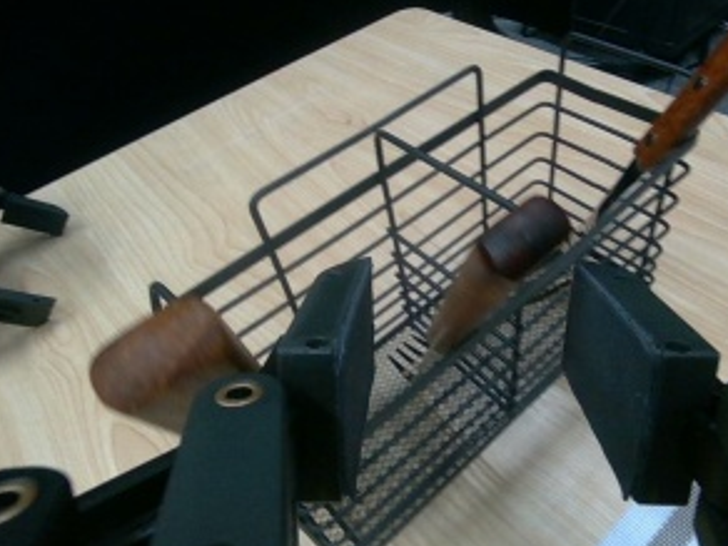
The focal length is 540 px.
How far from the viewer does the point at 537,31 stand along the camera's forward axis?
158.8 centimetres

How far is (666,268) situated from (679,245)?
2.2 cm

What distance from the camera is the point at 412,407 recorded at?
0.286 metres

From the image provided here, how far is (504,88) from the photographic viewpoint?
477mm

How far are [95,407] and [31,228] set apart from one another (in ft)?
0.596

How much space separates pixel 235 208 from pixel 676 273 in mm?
315

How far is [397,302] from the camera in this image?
0.317m

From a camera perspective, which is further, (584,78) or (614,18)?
(614,18)

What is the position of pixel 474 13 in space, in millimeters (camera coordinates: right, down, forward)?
(292, -679, 1399)

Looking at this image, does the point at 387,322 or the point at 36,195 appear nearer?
the point at 387,322

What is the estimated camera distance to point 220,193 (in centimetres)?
44.7

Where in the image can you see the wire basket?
(477, 317)

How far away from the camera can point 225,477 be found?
0.178 feet

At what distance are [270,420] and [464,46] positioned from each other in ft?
1.808

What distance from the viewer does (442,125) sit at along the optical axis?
455mm

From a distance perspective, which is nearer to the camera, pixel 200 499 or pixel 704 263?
pixel 200 499

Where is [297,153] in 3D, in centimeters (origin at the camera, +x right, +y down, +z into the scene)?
(-5.4, -10.1, 46.5)

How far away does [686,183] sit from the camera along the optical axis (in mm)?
359
